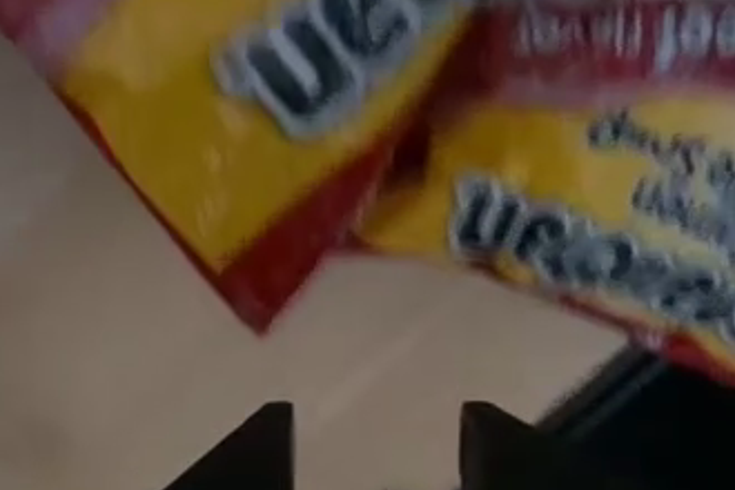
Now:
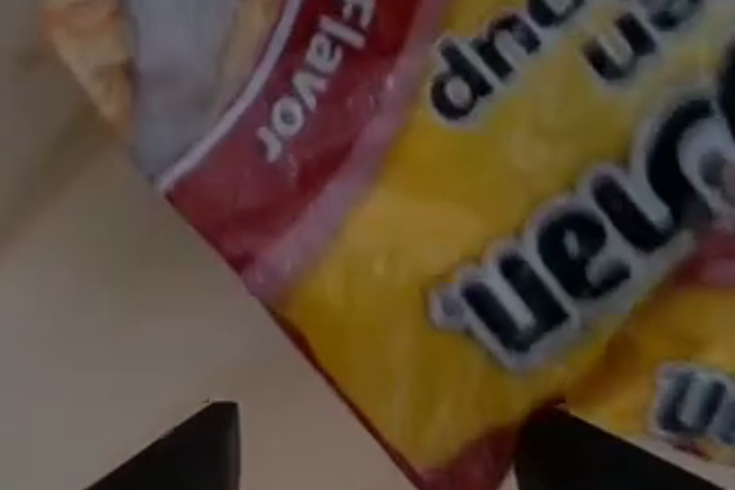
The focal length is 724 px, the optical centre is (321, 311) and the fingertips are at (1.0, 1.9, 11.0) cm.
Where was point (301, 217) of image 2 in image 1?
out of view
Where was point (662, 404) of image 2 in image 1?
[461, 220]
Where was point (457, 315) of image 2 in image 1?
[242, 78]
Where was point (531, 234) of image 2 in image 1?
out of view
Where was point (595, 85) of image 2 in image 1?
out of view
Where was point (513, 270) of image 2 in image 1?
[298, 31]
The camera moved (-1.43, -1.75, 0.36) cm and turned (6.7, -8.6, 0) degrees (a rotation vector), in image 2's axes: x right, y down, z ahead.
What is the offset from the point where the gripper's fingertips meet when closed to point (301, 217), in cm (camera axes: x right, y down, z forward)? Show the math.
Same point in image 1: out of view, so can't triangulate
Estimated depth ≈ 9.8 cm
Right of the camera = (x - centre x) × depth / focal length = (301 - 321) × 9.8 / 724 = -0.3 cm
Down from the camera = (y - centre y) × depth / focal length = (217 - 311) × 9.8 / 724 = -1.3 cm
From the fingertips = (right, down, depth) - fingertips = (-0.3, -1.3, 9.8) - (1.0, 1.9, 11.0) = (-1.3, -3.2, -1.2) cm
Between the fingers? no
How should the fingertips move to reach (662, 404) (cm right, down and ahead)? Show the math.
Same point in image 1: (461, 220)
Lens distortion: small
Corrected for the turn = (461, 220) rotated by (-6.7, 8.6, 0) degrees = (576, 303)
Shift in y = 303 - 404 = -101 px
Pixels from centre = 303 - 311 = -8 px
Depth = (focal length × move down - pixels from centre × move ahead) / shift = (724 × (-1.75) - (-8) × 0.36) / (-101) = (-1267 - (-2.88)) / (-101) = -1264.12 / (-101) = 12.5 cm
Right of the camera = (x - centre x) × depth / focal length = (662 - 321) × 12.5 / 724 = 5.9 cm
Down from the camera = (y - centre y) × depth / focal length = (404 - 311) × 12.5 / 724 = 1.6 cm
From the fingertips = (right, down, depth) - fingertips = (5.9, 1.6, 12.5) - (1.0, 1.9, 11.0) = (4.9, -0.3, 1.5) cm
Between the fingers? no
